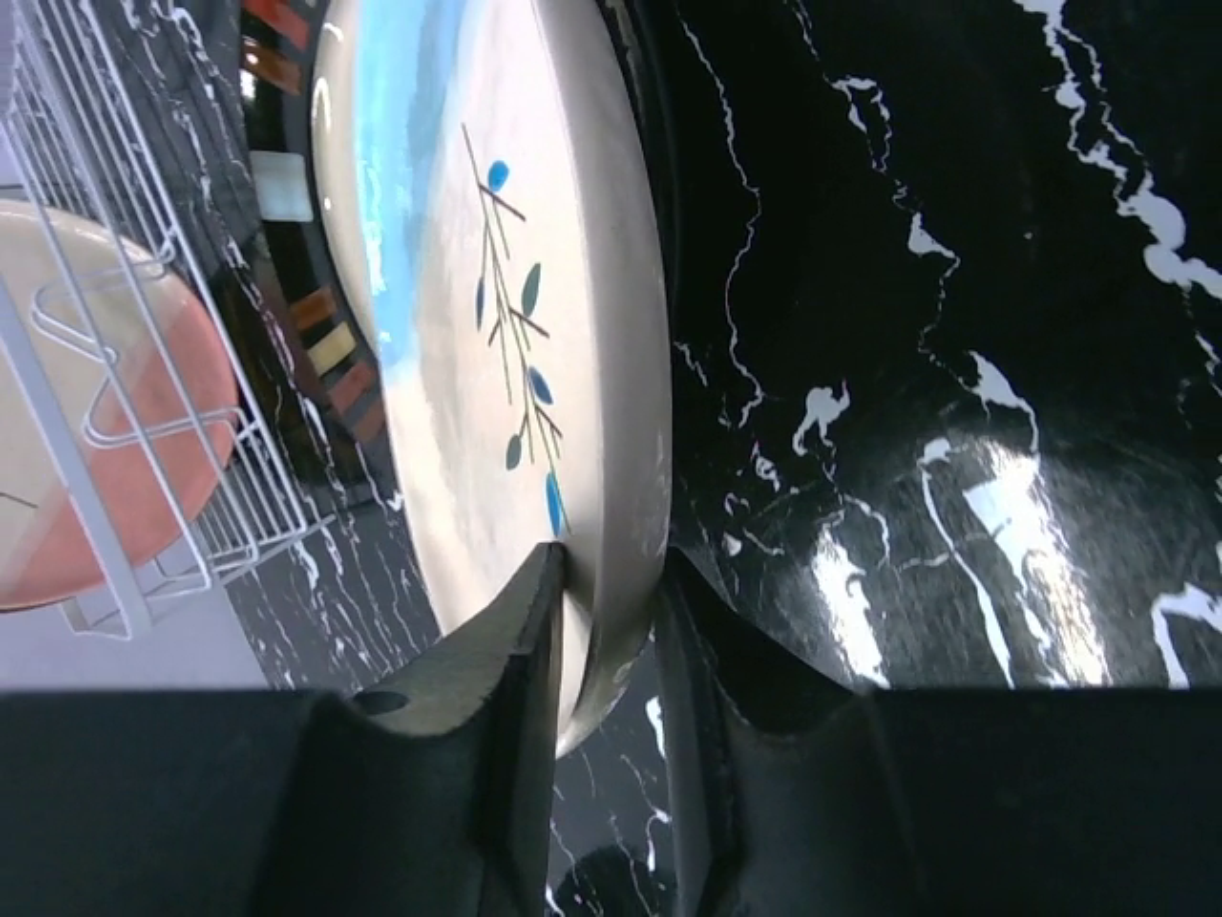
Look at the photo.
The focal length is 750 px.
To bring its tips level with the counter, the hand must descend 7.2 centimeters.
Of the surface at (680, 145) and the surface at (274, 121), the surface at (680, 145) is lower.
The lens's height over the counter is 16.3 centimeters.
